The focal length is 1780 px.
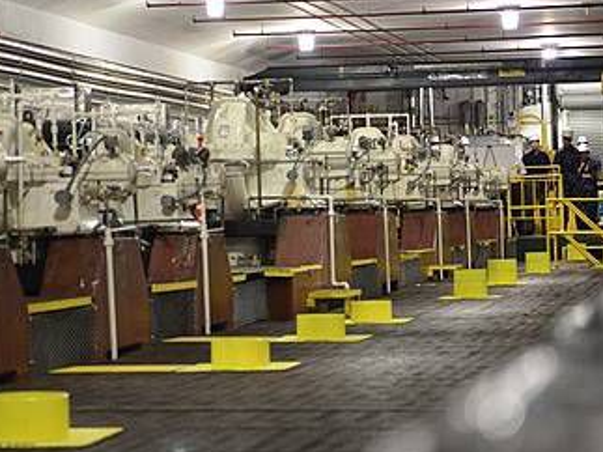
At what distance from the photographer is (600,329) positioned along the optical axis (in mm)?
2580

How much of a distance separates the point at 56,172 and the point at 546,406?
31.6 ft

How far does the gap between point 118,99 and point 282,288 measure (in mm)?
8499

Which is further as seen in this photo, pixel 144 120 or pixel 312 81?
pixel 312 81

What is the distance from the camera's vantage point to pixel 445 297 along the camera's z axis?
1638 centimetres

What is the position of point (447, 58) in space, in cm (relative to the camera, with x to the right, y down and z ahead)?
(249, -286, 3051)

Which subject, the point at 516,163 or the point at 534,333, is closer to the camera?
the point at 534,333

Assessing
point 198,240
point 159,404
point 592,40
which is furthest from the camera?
point 592,40

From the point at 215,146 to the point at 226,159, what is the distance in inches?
6.0

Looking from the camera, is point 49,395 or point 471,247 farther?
point 471,247

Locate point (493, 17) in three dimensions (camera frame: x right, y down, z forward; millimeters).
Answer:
(2738, -2966, 25385)

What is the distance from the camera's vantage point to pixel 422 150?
21.5m

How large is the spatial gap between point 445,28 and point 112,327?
16.4 meters

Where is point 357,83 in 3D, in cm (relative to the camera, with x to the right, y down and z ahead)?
(93, -237, 2945)

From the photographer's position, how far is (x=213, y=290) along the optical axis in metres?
13.4

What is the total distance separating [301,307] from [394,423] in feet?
25.2

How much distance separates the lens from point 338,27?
1024 inches

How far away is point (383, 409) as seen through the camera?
762 cm

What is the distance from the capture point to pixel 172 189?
1333 cm

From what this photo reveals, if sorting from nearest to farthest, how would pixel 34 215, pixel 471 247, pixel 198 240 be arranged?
pixel 34 215 < pixel 198 240 < pixel 471 247

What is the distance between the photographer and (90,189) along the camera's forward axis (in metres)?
11.6

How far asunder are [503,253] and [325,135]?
7341 millimetres

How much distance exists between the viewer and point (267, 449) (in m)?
6.46
